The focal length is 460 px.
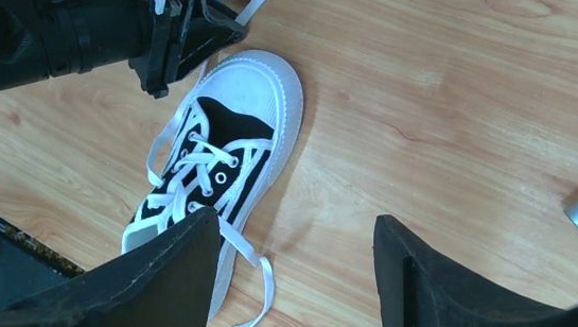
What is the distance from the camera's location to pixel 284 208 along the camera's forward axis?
0.39 metres

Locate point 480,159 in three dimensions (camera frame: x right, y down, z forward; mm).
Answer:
(139, -3, 322)

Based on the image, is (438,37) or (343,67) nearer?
(438,37)

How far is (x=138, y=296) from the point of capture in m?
0.08

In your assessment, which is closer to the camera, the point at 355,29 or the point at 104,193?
the point at 355,29

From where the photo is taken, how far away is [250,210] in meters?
0.38

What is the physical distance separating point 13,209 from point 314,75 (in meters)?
0.38

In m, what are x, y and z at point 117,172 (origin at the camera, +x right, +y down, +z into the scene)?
(-0.169, 0.009, 0.458)

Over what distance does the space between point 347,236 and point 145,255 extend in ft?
0.90

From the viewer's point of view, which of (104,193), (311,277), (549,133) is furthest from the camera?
(104,193)

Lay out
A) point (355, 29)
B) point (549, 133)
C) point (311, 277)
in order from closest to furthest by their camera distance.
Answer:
point (549, 133), point (355, 29), point (311, 277)

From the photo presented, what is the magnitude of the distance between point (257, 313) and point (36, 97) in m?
0.33

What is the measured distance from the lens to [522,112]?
0.31 meters

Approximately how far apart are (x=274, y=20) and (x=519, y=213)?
0.795 ft

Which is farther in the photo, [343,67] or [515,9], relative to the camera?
[343,67]

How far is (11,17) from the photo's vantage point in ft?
0.72

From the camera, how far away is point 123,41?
11.04 inches

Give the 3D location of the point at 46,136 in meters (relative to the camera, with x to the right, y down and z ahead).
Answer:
(-0.256, -0.029, 0.493)

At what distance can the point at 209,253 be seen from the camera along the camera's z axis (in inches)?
5.36

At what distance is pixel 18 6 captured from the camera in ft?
0.70

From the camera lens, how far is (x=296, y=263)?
386 mm

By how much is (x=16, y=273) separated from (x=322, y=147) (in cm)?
39.3

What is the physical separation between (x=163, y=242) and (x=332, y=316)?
29.0 centimetres
